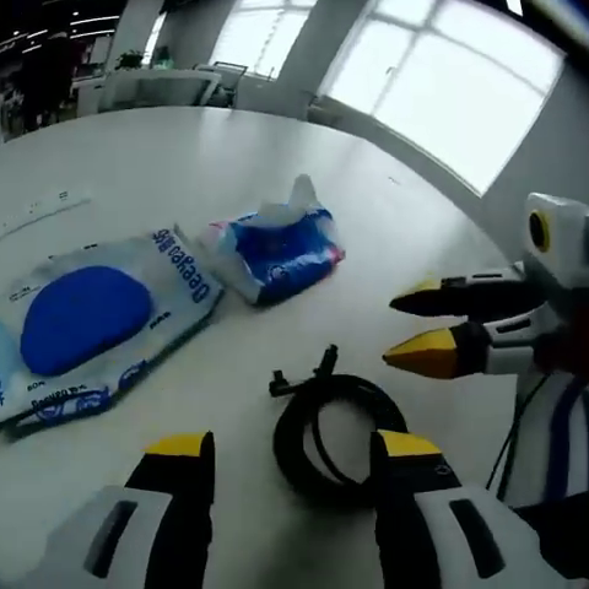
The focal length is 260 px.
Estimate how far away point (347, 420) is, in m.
0.18
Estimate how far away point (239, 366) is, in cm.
18.2
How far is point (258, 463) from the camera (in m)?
0.15
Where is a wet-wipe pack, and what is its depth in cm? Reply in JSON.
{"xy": [276, 250], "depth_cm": 23.0}
